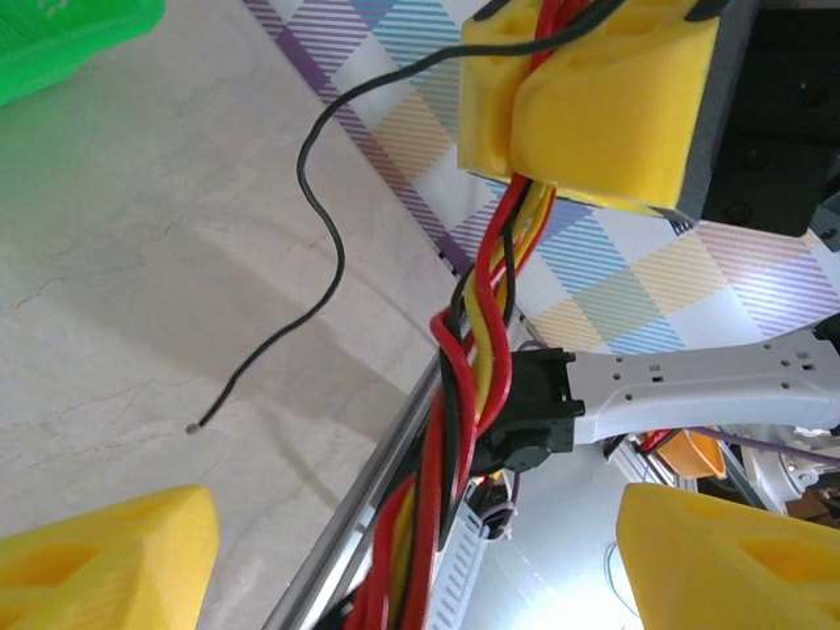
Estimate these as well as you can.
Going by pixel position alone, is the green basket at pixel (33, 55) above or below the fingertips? above
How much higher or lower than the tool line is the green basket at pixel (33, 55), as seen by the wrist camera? 7.8 centimeters up
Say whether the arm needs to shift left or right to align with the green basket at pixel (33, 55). left
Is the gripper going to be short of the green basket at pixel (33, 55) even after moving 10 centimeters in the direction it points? yes
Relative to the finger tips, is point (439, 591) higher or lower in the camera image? lower
